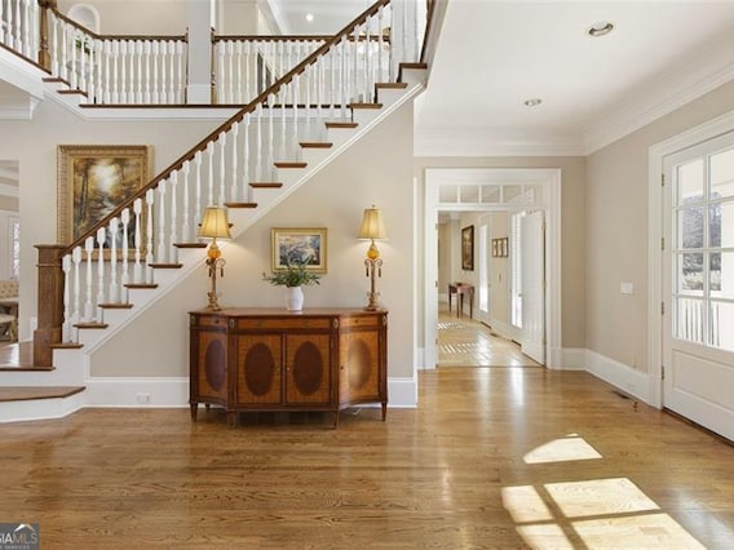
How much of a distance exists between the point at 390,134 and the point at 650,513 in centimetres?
337

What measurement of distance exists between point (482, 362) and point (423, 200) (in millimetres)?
2319

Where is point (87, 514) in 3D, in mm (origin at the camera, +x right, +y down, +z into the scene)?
(-1472, 1262, 2272)

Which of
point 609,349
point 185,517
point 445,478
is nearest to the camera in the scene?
point 185,517

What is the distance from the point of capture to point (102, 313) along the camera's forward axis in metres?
4.03

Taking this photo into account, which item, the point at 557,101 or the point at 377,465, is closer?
the point at 377,465

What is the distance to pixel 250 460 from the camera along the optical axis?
2.92 m

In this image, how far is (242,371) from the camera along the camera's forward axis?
349 centimetres

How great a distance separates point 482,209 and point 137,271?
13.3 ft

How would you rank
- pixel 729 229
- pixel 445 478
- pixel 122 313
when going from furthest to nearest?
1. pixel 122 313
2. pixel 729 229
3. pixel 445 478

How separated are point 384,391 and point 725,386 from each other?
2.61m

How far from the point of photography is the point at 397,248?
4028mm

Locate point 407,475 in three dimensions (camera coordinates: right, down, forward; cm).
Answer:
(25, 126, 268)

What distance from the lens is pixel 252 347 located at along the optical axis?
348 cm

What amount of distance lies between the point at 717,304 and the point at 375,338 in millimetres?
2689

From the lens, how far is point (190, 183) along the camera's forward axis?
4.58 meters

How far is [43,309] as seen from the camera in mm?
3930

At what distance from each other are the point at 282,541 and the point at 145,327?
2.70m

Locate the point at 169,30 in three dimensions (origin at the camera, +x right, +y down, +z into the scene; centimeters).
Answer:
(-312, -388, 683)

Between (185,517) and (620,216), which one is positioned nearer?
(185,517)

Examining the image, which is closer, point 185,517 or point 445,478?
point 185,517

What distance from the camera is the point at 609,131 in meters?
4.71

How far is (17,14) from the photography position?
4.49 m
